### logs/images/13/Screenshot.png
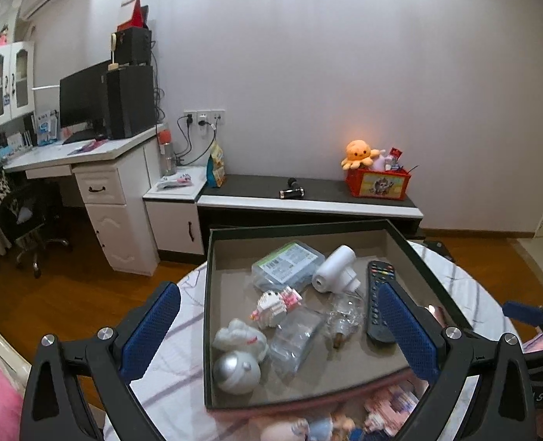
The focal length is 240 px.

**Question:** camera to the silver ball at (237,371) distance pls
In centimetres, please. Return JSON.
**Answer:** {"answer_cm": 17.1}

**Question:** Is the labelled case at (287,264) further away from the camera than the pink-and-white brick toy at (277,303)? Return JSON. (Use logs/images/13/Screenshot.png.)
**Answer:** {"answer": true}

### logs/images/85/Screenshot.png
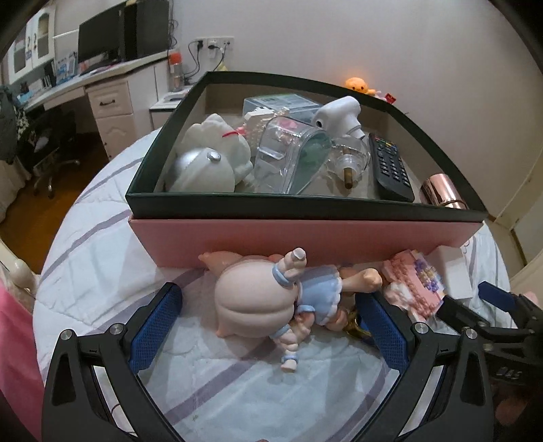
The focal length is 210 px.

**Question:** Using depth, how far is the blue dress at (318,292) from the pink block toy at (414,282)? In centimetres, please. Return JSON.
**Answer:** {"answer_cm": 6.3}

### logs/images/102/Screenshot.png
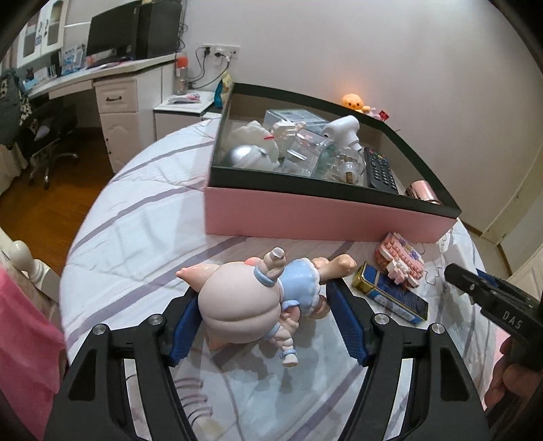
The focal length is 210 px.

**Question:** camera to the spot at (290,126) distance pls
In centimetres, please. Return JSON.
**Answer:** {"answer_cm": 20.3}

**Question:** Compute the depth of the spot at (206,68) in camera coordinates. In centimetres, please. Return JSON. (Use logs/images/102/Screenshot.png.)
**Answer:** {"answer_cm": 103.0}

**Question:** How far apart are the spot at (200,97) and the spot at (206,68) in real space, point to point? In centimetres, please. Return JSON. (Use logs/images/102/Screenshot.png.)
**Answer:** {"answer_cm": 23.8}

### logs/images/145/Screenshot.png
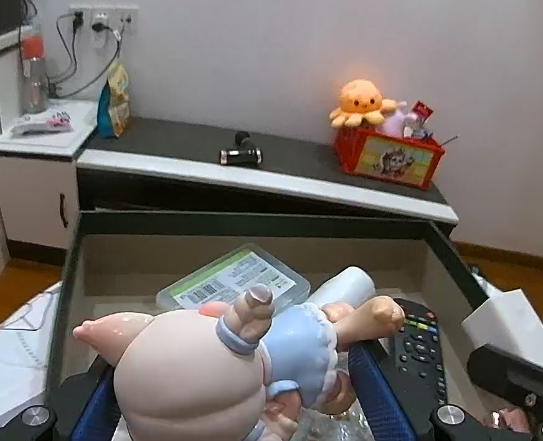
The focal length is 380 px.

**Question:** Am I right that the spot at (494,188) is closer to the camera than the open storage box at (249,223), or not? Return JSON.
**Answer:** {"answer": false}

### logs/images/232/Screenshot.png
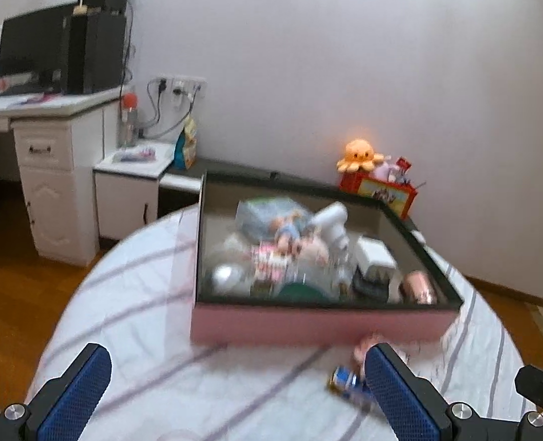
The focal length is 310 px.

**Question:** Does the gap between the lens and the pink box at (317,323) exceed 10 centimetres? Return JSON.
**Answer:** {"answer": true}

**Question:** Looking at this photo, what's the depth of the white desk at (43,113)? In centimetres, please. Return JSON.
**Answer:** {"answer_cm": 83.7}

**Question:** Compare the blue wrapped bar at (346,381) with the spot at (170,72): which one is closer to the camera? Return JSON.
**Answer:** {"answer": "blue wrapped bar at (346,381)"}

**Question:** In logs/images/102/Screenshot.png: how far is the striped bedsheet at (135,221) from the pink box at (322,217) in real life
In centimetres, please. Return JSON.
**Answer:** {"answer_cm": 14.2}

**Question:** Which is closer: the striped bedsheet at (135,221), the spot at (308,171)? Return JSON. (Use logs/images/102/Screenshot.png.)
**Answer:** {"answer": "striped bedsheet at (135,221)"}

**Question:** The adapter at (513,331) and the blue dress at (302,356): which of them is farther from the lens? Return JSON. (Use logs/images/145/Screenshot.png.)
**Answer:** {"answer": "adapter"}

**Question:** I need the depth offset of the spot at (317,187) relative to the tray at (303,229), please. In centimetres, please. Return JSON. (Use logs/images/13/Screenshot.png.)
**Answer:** {"answer_cm": 96.1}

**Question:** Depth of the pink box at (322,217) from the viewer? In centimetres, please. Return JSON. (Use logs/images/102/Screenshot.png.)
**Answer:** {"answer_cm": 14.8}

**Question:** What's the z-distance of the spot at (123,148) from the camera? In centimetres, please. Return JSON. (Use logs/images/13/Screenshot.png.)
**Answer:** {"answer_cm": 87.8}

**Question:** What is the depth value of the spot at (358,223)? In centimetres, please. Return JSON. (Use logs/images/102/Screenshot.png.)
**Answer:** {"answer_cm": 15.6}

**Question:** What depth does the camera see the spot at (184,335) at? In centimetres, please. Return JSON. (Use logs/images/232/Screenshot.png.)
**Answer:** {"answer_cm": 23.6}

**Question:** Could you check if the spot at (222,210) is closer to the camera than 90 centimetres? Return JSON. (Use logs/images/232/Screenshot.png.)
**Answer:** {"answer": true}

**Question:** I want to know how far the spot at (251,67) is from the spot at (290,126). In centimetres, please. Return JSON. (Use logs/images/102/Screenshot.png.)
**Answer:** {"answer_cm": 121.0}

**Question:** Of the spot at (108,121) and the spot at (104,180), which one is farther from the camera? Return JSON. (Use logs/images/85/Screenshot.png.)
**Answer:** {"answer": "spot at (108,121)"}

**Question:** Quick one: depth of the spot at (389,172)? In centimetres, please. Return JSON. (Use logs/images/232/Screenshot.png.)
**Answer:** {"answer_cm": 134.1}

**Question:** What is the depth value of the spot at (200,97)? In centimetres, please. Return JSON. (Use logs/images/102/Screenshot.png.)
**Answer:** {"answer_cm": 104.8}

